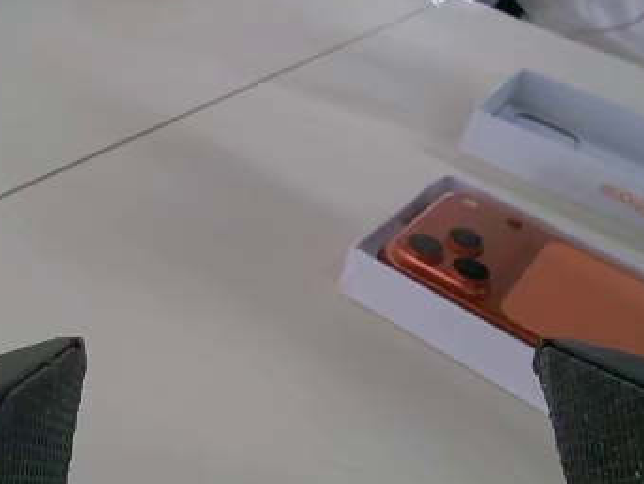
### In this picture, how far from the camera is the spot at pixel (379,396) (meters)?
0.251 m.

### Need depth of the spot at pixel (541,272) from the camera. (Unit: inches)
Close to 11.9 in.

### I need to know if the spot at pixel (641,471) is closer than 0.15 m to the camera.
yes

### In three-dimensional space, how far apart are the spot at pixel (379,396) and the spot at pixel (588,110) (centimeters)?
Estimated: 29.8 cm.

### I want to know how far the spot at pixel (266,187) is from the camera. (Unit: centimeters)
Roughly 34.2 cm from the viewpoint.

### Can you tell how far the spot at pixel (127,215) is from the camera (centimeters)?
Roughly 29.6 cm.

